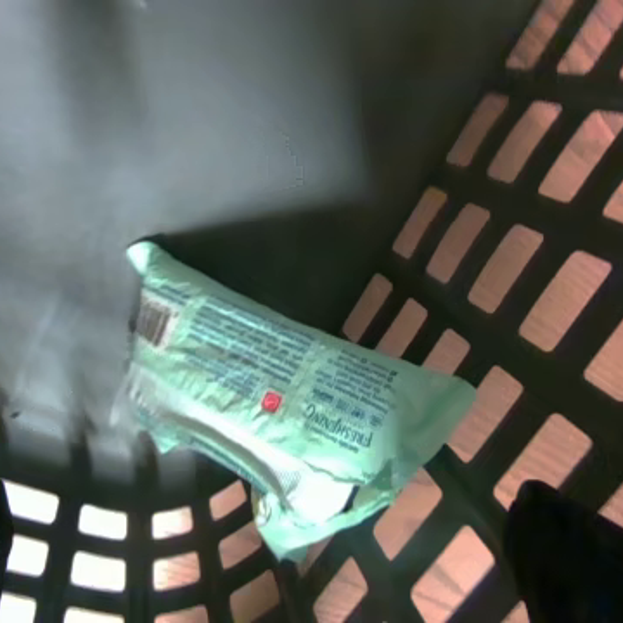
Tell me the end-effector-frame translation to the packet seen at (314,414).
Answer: Right by 19 mm; down by 30 mm; forward by 68 mm
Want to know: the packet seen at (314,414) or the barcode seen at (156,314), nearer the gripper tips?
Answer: The packet
